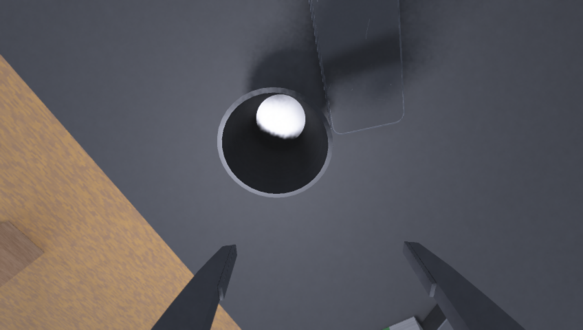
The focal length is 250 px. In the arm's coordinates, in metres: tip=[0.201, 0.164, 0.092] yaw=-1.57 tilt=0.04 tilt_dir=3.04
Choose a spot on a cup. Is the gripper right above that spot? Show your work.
Cup: at (275, 142)
Where the gripper would land: (309, 174)
Offset right in the picture ~ -0.029 m
Offset up in the picture ~ 0.001 m
Picture right, in the arm's axes = (cos(yaw), sin(yaw)) = (cos(-1.57), sin(-1.57)) = (0.001, -1.000)
Picture up, in the arm's axes = (-sin(yaw), cos(yaw)) = (1.000, 0.001)
Move = offset right * picture right + offset up * picture up = -0.029 * (0.001, -1.000) + 0.001 * (1.000, 0.001) = (0.001, 0.029) m
Target = tip + move = (0.201, 0.164) + (0.001, 0.029) = (0.202, 0.193) m
Distance to move = sqrt(0.001**2 + 0.029**2) = 0.029 m
Lined up (within 0.02 m)? 0.029 >= 0.02, so no
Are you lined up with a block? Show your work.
Block: at (436, 320)
Where the gripper would land: (309, 174)
Offset right in the picture ~ 0.170 m
Offset up in the picture ~ -0.242 m
Picture right, in the arm's axes = (cos(yaw), sin(yaw)) = (cos(-1.57), sin(-1.57)) = (0.001, -1.000)
Picture up, in the arm's axes = (-sin(yaw), cos(yaw)) = (1.000, 0.001)
Move = offset right * picture right + offset up * picture up = 0.170 * (0.001, -1.000) + (-0.242) * (1.000, 0.001) = (-0.242, -0.170) m
Target = tip + move = (0.201, 0.164) + (-0.242, -0.170) = (-0.041, -0.006) m
Distance to move = sqrt((-0.242)**2 + (-0.170)**2) = 0.296 m
Lined up (within 0.02 m)? 0.296 >= 0.02, so no
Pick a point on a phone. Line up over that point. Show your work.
Phone: at (359, 62)
Where the gripper would land: (309, 174)
Offset right in the picture ~ 0.046 m
Offset up in the picture ~ 0.072 m
Picture right, in the arm's axes = (cos(yaw), sin(yaw)) = (cos(-1.57), sin(-1.57)) = (0.001, -1.000)
Picture up, in the arm's axes = (-sin(yaw), cos(yaw)) = (1.000, 0.001)
Move = offset right * picture right + offset up * picture up = 0.046 * (0.001, -1.000) + 0.072 * (1.000, 0.001) = (0.072, -0.046) m
Target = tip + move = (0.201, 0.164) + (0.072, -0.046) = (0.273, 0.118) m
Distance to move = sqrt(0.072**2 + (-0.046)**2) = 0.085 m
Already lined up (within 0.02 m)? 0.085 >= 0.02, so no
